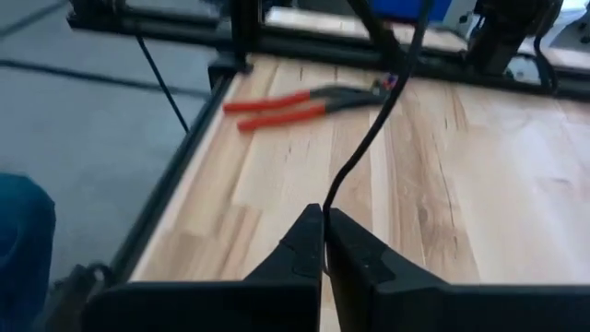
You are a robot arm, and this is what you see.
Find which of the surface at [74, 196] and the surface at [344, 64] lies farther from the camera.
The surface at [74, 196].
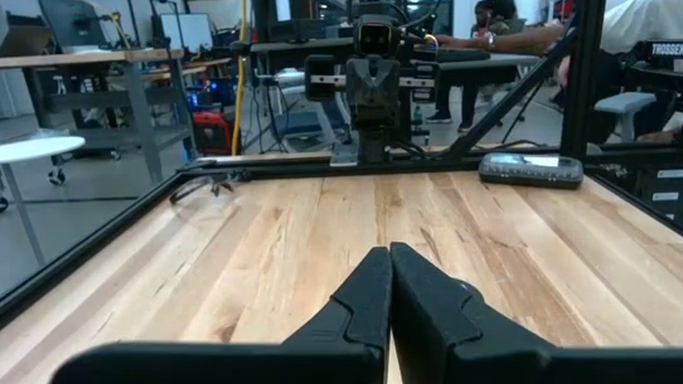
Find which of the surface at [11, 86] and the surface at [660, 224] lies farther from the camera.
The surface at [11, 86].
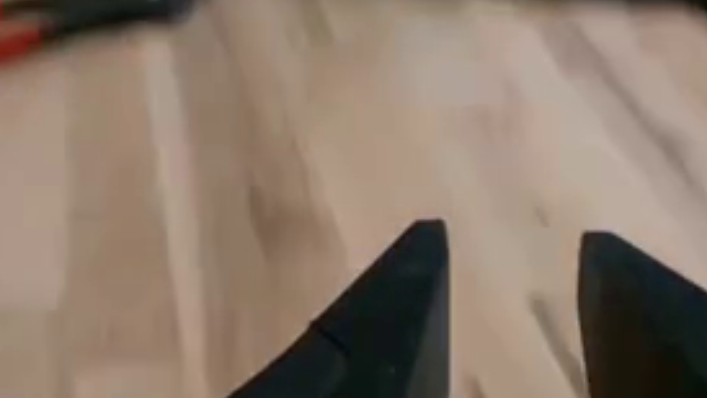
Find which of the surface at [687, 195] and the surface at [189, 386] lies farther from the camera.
The surface at [687, 195].
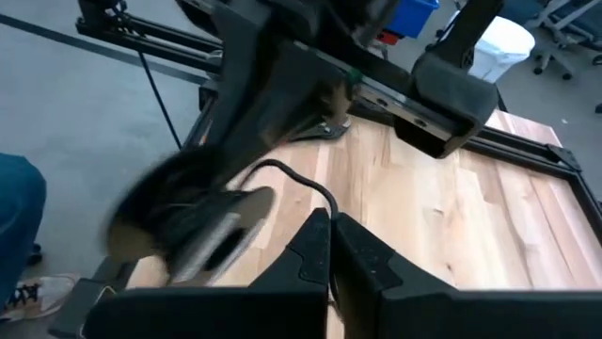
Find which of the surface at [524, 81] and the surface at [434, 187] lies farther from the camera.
The surface at [524, 81].
